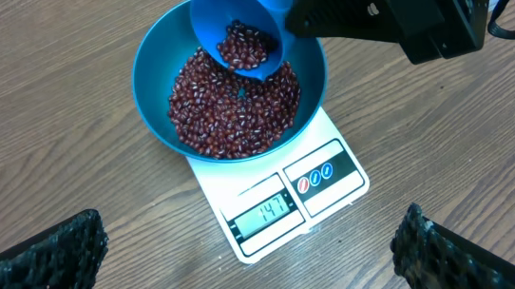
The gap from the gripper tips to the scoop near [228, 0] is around 7.8 inches.
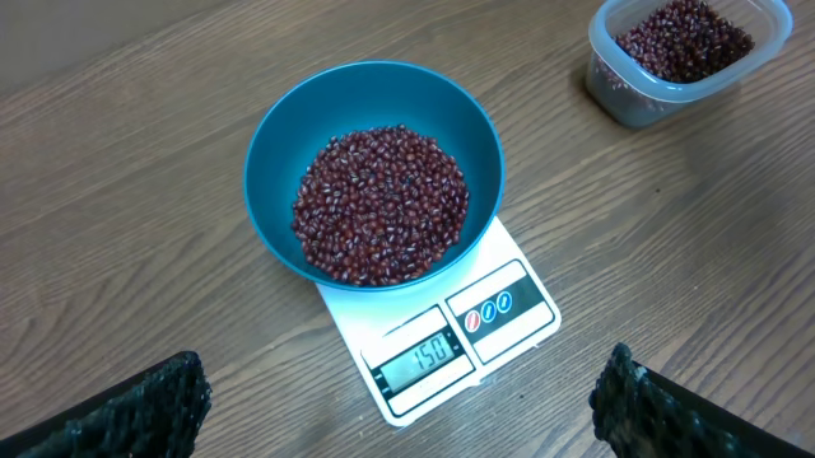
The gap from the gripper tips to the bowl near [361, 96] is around 10.3 inches.
